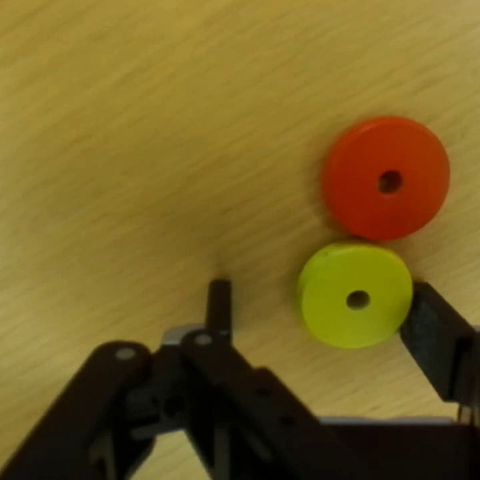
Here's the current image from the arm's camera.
How wide is the yellow disc seen at (355, 284), for grasping purposes?
Around 1.4 inches, I'd say.
What's the actual width across the red disc seen at (385, 182)?
It measures about 1.4 inches.
